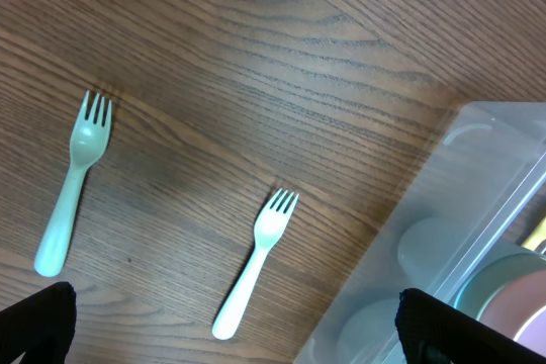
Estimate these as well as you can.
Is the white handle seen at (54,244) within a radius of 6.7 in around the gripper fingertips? no
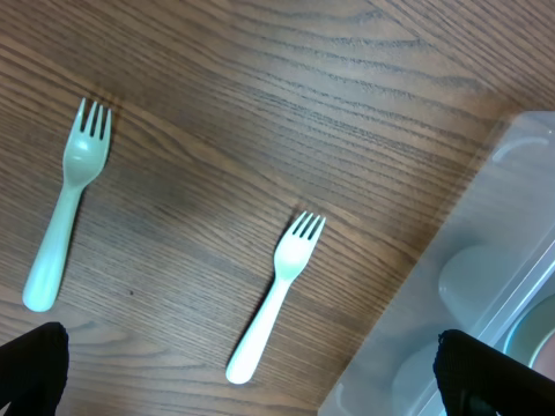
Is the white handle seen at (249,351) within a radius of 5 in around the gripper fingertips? no
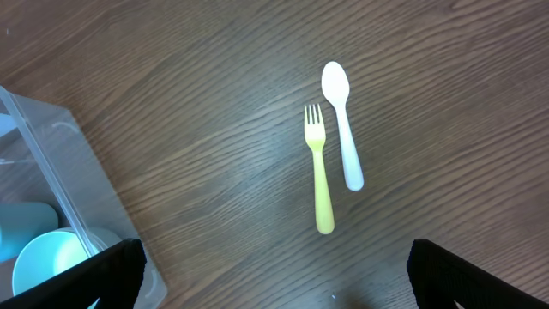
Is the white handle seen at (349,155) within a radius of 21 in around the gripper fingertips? yes
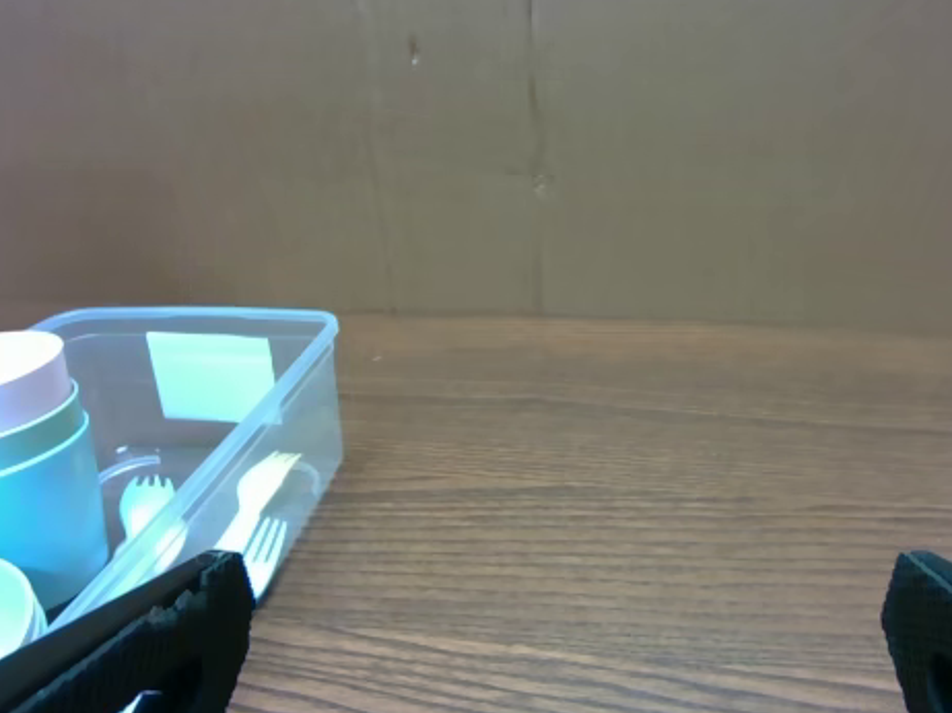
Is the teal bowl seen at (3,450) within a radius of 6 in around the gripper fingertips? no
